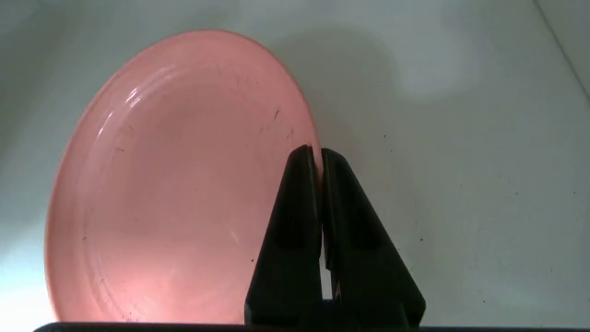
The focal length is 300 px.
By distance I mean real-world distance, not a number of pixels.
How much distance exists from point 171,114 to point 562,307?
0.217m

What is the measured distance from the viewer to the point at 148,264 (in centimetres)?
17.4

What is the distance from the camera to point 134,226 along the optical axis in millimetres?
182

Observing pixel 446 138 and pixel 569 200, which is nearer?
pixel 569 200

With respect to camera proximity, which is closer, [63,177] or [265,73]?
[265,73]

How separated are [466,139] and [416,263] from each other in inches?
3.66

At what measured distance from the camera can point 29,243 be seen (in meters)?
0.229

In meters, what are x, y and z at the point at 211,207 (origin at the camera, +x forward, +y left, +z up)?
(0.170, 0.045, -0.023)

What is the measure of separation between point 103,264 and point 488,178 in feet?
0.757

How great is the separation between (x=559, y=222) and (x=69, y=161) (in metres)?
0.279

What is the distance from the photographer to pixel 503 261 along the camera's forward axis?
14.6 cm

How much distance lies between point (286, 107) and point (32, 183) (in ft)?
0.857

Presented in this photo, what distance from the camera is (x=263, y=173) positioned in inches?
6.01

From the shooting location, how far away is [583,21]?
7.16 inches

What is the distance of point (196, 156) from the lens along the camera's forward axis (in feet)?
0.573

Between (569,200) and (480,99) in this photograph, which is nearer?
(569,200)

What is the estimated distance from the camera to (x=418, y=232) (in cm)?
16.4

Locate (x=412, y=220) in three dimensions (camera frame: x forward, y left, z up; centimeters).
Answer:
(16.9, -6.8, -3.1)

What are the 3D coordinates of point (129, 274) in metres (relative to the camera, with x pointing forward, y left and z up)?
(0.173, 0.093, -0.062)

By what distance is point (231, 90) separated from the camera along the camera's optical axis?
0.523ft

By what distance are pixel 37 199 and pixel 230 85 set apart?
217mm
